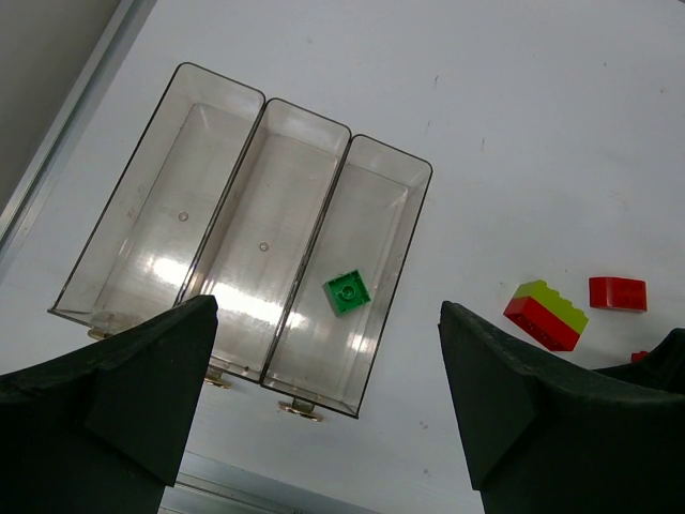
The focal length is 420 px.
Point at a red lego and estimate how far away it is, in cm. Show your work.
Position in the image: (610, 291)
Opposite edges: (590, 291), (645, 296)
Size in pixels = sqrt((645 - 590)^2 + (296 - 291)^2) = 55 px
Physical size: about 5.5 cm
Depth = focal length * physical size / size in pixels = 420 * 5.5 / 55 = 42.0 cm
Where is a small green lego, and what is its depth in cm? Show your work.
Position in the image: (348, 293)
Opposite edges: (340, 275), (354, 308)
Size in pixels = sqrt((354 - 340)^2 + (308 - 275)^2) = 36 px
Physical size: about 3.2 cm
Depth = focal length * physical size / size in pixels = 420 * 3.2 / 36 = 37.3 cm
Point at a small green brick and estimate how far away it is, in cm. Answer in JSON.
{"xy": [536, 289], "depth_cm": 39.9}
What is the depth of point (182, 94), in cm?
37.7
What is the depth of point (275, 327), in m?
0.380
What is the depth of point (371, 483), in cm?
37.1
